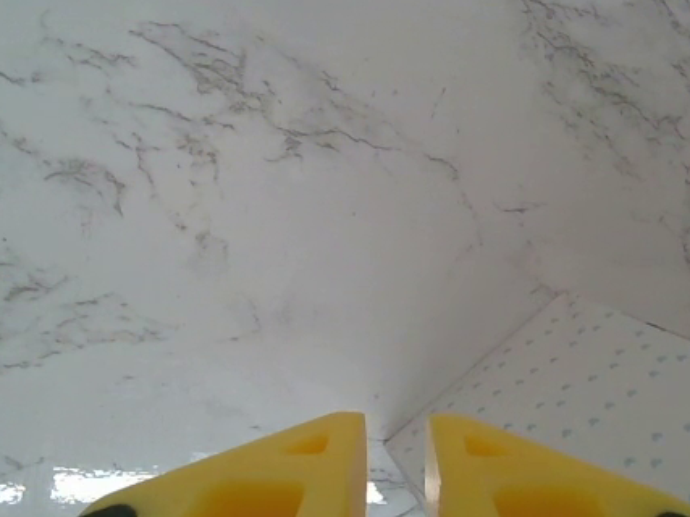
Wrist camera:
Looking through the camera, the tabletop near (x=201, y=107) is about 22 centimetres away.
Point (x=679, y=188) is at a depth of 30 centimetres.
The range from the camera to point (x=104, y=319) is 23 centimetres.
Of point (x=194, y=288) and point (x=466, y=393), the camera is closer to point (x=194, y=288).
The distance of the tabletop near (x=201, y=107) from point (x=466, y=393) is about 16 centimetres.
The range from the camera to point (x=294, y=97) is 23 centimetres.
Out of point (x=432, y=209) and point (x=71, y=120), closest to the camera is point (x=71, y=120).
